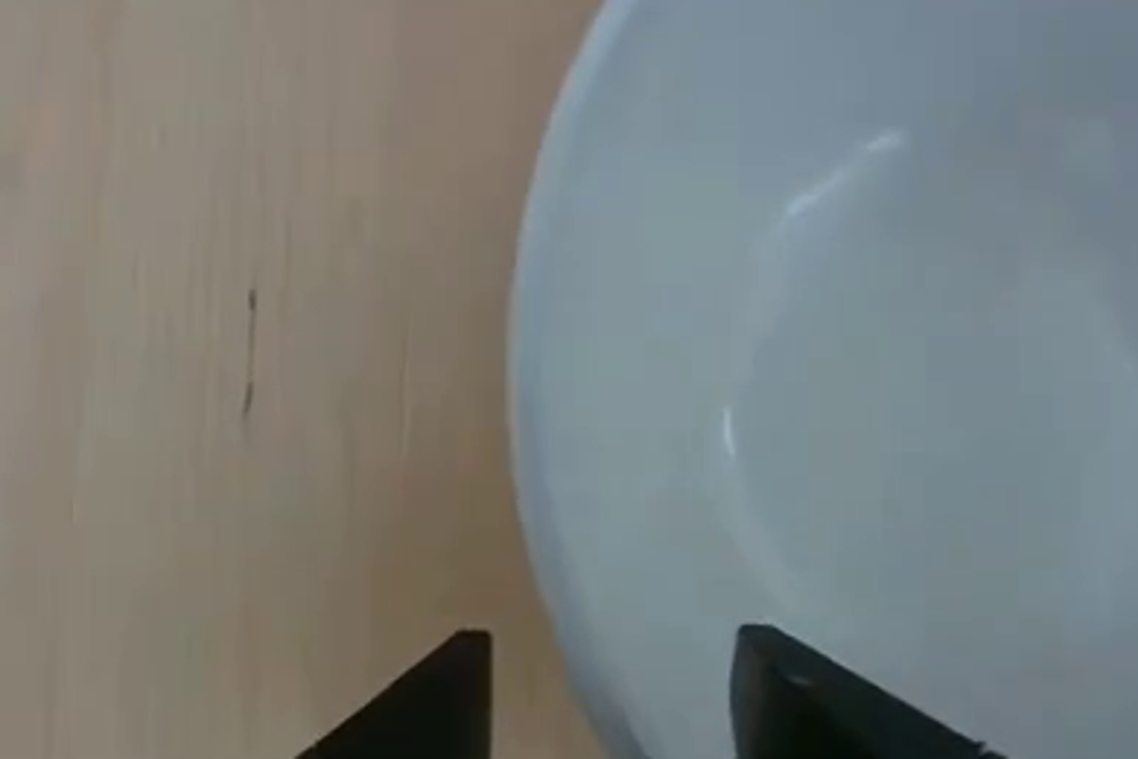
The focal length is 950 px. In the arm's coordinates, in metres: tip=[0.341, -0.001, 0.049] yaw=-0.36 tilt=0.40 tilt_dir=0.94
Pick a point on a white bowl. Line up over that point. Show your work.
White bowl: at (976, 331)
Where the gripper would land: (600, 659)
Error right in the image: about 0.064 m
Error up in the image: about 0.045 m
Image right, in the arm's axes = (cos(yaw), sin(yaw)) = (cos(-0.36), sin(-0.36)) = (0.936, -0.352)
Image up, in the arm's axes = (-sin(yaw), cos(yaw)) = (0.352, 0.936)
Move = error right * image right + error up * image up = 0.064 * (0.936, -0.352) + 0.045 * (0.352, 0.936) = (0.076, 0.020) m
New position = tip + move = (0.341, -0.001) + (0.076, 0.020) = (0.417, 0.019) m
Distance to move = sqrt(0.076^2 + 0.020^2) = 0.079 m
Lined up to begin with (within 0.02 m)? 0.079 >= 0.02, so no
